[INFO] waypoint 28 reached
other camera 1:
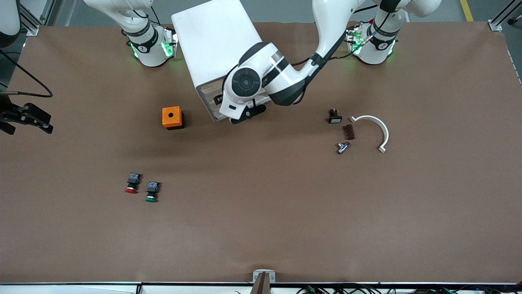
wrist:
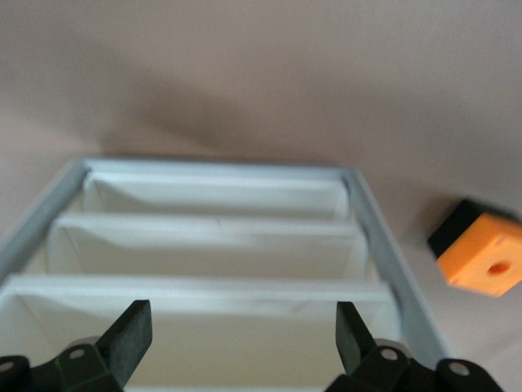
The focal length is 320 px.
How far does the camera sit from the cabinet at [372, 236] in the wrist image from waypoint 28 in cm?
Around 25.7 cm.
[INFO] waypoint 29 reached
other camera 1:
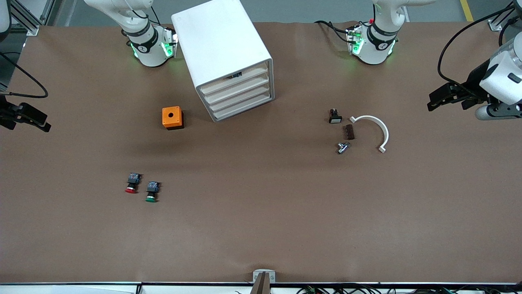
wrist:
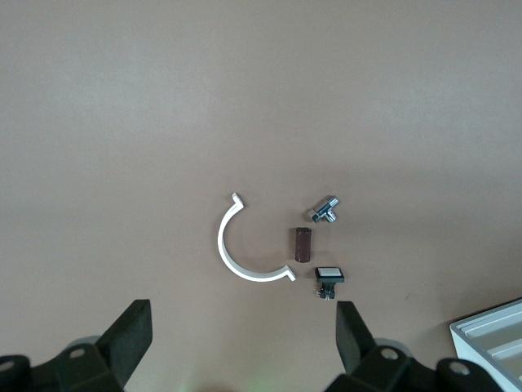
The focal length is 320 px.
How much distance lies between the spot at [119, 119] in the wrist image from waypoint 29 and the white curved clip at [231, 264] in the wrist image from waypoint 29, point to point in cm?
Around 32.6 cm.
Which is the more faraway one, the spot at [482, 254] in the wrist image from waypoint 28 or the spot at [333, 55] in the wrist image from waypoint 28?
The spot at [482, 254] in the wrist image from waypoint 28.
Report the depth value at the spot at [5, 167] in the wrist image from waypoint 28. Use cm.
Around 33.3 cm.
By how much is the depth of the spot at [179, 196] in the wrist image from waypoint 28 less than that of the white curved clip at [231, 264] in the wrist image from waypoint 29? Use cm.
26.5 cm.
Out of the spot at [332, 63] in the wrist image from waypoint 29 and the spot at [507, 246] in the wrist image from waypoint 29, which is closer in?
The spot at [332, 63] in the wrist image from waypoint 29.
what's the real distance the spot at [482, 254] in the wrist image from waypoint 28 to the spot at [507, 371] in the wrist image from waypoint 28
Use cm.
Around 45.4 cm.
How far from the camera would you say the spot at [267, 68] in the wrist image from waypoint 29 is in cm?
Around 54.0 cm.
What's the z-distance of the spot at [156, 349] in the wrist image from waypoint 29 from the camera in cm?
Around 64.6 cm.
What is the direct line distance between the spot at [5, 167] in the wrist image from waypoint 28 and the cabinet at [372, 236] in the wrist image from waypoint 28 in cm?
Around 37.6 cm.
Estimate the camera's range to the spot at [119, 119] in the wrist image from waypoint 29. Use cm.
Around 54.7 cm.
